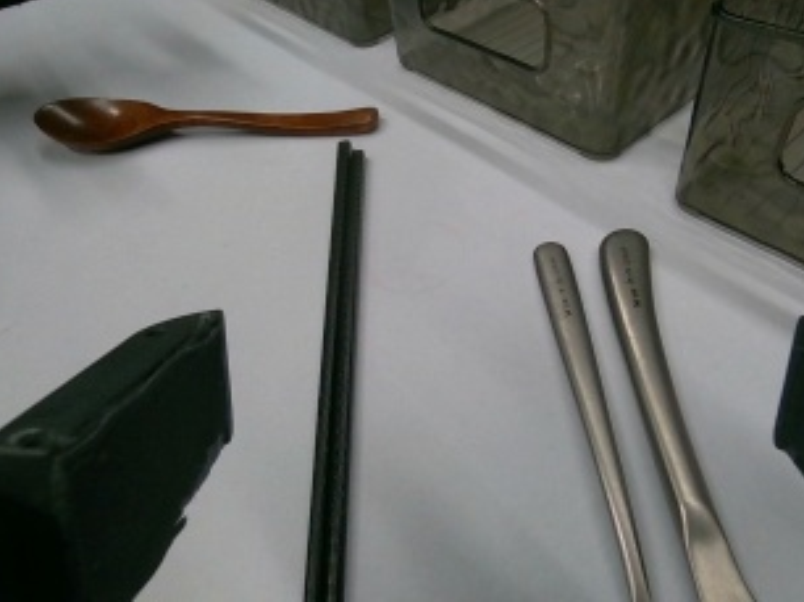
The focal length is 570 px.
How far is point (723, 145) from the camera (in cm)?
19.9
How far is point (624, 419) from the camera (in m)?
0.170
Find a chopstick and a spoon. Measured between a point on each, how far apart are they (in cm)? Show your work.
Chopstick: at (337, 358), depth ~ 19.4 cm
Spoon: at (98, 124), depth ~ 29.3 cm
Gap in the image plane ~ 17.8 cm
Depth gap = 29.3 - 19.4 = 9.9 cm
Total distance = sqrt(gap in the image plane**2 + depth gap**2) = sqrt(17.8**2 + 9.9**2) = 20.4 cm
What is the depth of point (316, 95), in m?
0.318
